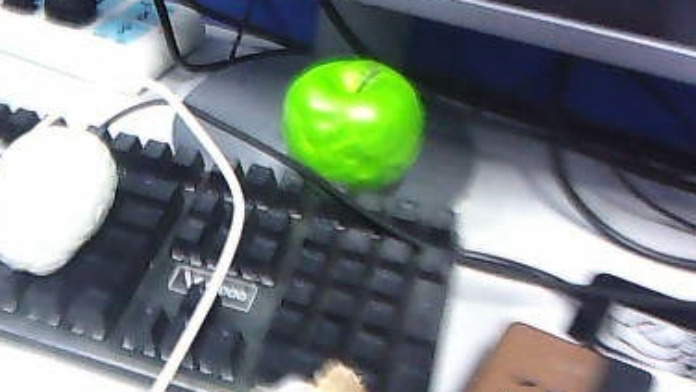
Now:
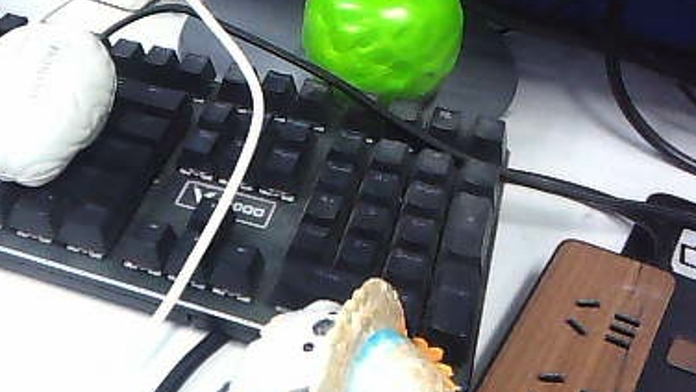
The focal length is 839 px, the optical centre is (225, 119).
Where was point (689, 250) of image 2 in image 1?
[625, 328]
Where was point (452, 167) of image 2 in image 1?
[411, 255]
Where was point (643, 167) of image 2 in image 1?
[587, 246]
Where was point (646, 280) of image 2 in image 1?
[578, 360]
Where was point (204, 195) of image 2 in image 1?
[194, 280]
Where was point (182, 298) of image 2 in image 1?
[174, 378]
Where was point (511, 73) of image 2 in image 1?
[471, 157]
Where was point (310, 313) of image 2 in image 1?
out of view
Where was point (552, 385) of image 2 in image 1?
out of view
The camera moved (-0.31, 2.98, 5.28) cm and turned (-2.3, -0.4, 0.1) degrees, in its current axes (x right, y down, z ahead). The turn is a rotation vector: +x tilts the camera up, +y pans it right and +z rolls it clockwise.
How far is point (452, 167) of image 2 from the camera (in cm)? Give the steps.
In image 1: (411, 255)
Lens distortion: small
Without the rotation = (411, 255) rotated by (2.3, 0.4, -0.1) degrees = (416, 220)
Parallax in y = 220 − 167 = 53 px
Pixels from centre = 220 − 119 = 101 px
Depth = (focal length × move down − pixels from centre × move ahead) ÷ parallax = (839 × 2.98 − 101 × 5.28) ÷ 53 = (2500.22 − 533.28) ÷ 53 = 1966.94 ÷ 53 = 37.1 cm
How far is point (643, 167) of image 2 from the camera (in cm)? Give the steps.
In image 1: (587, 246)
Lens distortion: small
Without the rotation = (587, 246) rotated by (2.3, 0.4, -0.1) degrees = (592, 211)
Parallax in x = 592 − 643 = -51 px
Pixels from centre = 592 − 225 = 367 px
Depth = (focal length × move right − pixels from centre × move ahead) ÷ parallax = (839 × (-0.31) − 367 × 5.28) ÷ (-51) = (-260.09 − 1937.76) ÷ (-51) = -2197.85 ÷ (-51) = 43.1 cm
